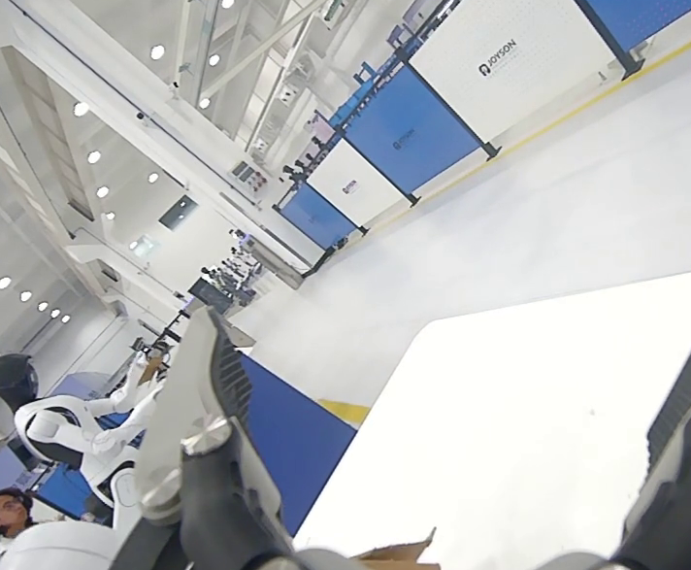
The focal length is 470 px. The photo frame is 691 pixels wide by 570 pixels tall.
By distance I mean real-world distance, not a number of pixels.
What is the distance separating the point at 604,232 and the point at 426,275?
1.51 meters

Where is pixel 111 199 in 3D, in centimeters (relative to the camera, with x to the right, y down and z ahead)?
(-276.1, -104.4, 614.3)

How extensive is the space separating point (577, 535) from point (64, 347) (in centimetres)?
732.9

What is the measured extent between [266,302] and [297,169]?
5.451 feet

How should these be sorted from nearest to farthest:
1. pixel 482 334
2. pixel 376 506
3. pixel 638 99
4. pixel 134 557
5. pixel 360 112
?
pixel 134 557, pixel 376 506, pixel 482 334, pixel 638 99, pixel 360 112

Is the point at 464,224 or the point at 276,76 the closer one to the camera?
the point at 464,224

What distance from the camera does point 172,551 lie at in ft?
0.28

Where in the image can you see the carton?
(398, 558)

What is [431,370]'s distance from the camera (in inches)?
31.95

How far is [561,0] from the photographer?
2698mm

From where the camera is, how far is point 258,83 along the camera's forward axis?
584.4 cm

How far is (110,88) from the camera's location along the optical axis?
3908mm

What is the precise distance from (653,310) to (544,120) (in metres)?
3.56

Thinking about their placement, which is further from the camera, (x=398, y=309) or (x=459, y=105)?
(x=459, y=105)

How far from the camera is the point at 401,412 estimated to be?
80.0 centimetres

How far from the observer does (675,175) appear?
66.74 inches

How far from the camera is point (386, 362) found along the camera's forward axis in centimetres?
277.5

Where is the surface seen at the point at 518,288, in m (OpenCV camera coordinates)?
(0.844, 0.014, 2.117)
